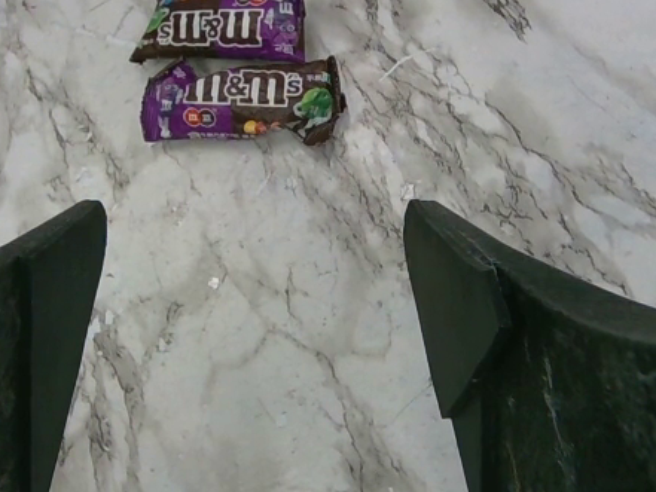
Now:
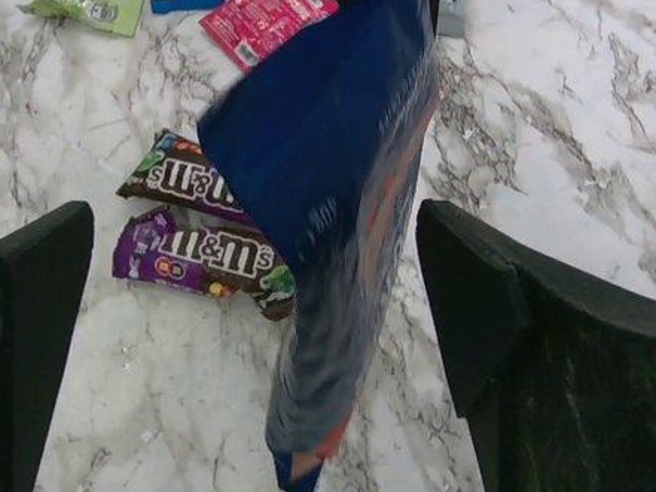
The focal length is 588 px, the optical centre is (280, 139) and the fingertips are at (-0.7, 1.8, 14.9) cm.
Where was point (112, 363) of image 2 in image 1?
[165, 224]
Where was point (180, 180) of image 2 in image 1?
[191, 30]
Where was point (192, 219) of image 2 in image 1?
[211, 67]
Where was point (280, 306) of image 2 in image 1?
[320, 130]
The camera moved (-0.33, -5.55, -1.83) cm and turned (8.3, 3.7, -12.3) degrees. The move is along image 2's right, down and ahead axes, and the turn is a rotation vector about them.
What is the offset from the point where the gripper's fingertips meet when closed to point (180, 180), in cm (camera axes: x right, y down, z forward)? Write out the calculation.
Same point in image 1: (191, 30)
Lens distortion: small
With the camera's turn undone = (191, 30) rotated by (-8.3, -3.7, 12.3) degrees = (170, 95)
Parallax in y = 95 − 180 = -85 px
Pixels from centre = 95 − 139 = -44 px
Depth = (focal length × move down − pixels from centre × move ahead) ÷ parallax = (588 × (-5.55) − (-44) × (-1.83)) ÷ (-85) = (-3263.4 − 80.52) ÷ (-85) = -3343.92 ÷ (-85) = 39.3 cm
Right of the camera = (x − centre x) × depth ÷ focal length = (180 − 280) × 39.3 ÷ 588 = -6.7 cm
Down from the camera = (y − centre y) × depth ÷ focal length = (180 − 139) × 39.3 ÷ 588 = 2.7 cm
Offset = (right, down, depth) − fingertips = (-6.7, 2.7, 39.3) − (-0.7, 1.8, 14.9) = (-6.0, 0.9, 24.4) cm
Between the fingers? no
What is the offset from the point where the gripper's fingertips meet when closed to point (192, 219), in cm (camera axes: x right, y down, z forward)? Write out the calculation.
Same point in image 1: (211, 67)
Lens distortion: small
With the camera's turn undone = (211, 67) rotated by (-8.3, -3.7, 12.3) degrees = (181, 135)
Parallax in y = 135 − 219 = -84 px
Pixels from centre = 135 − 139 = -4 px
Depth = (focal length × move down − pixels from centre × move ahead) ÷ parallax = (588 × (-5.55) − (-4) × (-1.83)) ÷ (-84) = (-3263.4 − 7.32) ÷ (-84) = -3270.72 ÷ (-84) = 38.9 cm
Right of the camera = (x − centre x) × depth ÷ focal length = (192 − 280) × 38.9 ÷ 588 = -5.8 cm
Down from the camera = (y − centre y) × depth ÷ focal length = (219 − 139) × 38.9 ÷ 588 = 5.3 cm
Offset = (right, down, depth) − fingertips = (-5.8, 5.3, 38.9) − (-0.7, 1.8, 14.9) = (-5.1, 3.5, 24.0) cm
Between the fingers? no
